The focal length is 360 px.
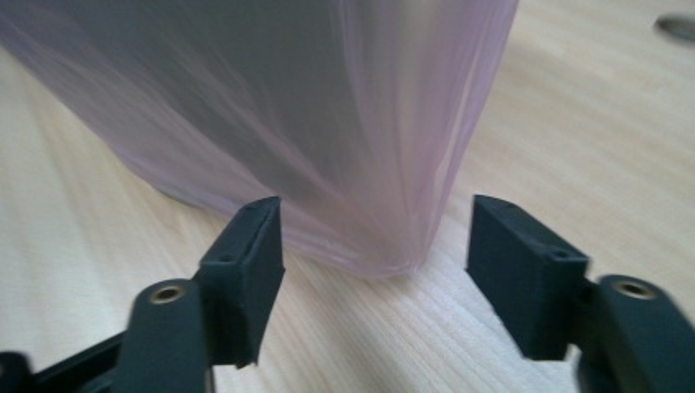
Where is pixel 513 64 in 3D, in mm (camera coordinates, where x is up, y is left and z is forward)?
(96, -122, 259)

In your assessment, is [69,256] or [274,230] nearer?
[274,230]

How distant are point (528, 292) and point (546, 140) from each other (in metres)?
0.168

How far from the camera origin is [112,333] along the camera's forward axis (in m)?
0.148

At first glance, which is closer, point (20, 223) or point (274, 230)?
point (274, 230)

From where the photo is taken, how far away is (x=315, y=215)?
6.64 inches

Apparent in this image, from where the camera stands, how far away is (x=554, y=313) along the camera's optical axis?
71 millimetres

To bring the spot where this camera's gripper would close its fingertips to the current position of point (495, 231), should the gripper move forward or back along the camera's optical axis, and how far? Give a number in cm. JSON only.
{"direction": "back", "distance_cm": 2.5}

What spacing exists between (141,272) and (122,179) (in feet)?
0.214

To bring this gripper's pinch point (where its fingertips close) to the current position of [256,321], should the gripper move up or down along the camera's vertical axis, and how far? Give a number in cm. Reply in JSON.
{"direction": "down", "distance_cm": 2.0}

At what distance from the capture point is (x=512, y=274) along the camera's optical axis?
8.0 centimetres

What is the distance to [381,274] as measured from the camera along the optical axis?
162 mm

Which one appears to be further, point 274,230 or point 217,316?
point 274,230

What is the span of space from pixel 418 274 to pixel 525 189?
7.9 cm

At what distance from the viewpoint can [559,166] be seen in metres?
0.199

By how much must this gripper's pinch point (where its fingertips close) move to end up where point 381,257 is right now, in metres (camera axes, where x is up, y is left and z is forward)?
(-0.022, -0.007, 0.053)

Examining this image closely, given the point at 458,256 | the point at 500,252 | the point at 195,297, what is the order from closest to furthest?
the point at 195,297, the point at 500,252, the point at 458,256

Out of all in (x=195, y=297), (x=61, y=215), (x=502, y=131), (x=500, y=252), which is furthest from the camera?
(x=502, y=131)

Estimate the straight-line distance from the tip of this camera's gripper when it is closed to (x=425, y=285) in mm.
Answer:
62

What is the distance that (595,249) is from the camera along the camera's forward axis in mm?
166

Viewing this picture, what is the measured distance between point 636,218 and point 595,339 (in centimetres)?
15.1

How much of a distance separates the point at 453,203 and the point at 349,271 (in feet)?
0.214

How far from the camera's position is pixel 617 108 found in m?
0.226

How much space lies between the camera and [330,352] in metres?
0.142

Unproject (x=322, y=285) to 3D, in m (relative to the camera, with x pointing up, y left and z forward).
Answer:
(-0.040, 0.011, 0.159)

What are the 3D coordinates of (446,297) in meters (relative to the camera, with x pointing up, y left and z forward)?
(-0.044, -0.043, 0.154)
